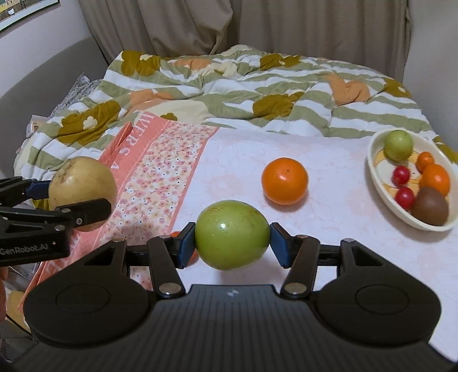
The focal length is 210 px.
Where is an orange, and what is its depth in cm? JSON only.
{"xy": [284, 181], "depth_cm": 23.9}
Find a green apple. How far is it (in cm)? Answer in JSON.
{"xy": [231, 235], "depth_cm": 11.7}
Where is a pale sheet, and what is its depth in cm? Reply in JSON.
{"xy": [343, 200], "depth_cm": 25.6}
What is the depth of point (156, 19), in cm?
101.1
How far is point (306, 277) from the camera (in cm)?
6.3
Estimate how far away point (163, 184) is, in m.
0.312
